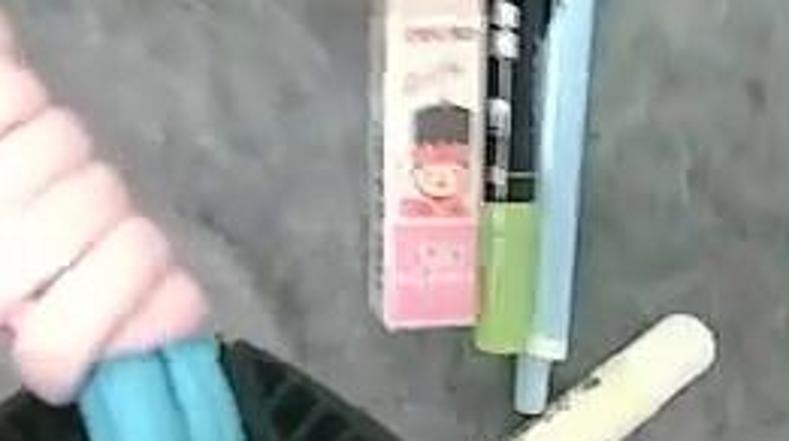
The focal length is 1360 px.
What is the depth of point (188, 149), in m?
0.229
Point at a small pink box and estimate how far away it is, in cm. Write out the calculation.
Location: (427, 19)
Edges: (373, 148), (482, 148)
Size in pixels = 482 - 373 = 109 px
Physical size: about 1.8 cm
Distance = focal length * physical size / size in pixels = 1360 * 1.8 / 109 = 22.5 cm
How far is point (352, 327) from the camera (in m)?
0.235
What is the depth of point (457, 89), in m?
0.219
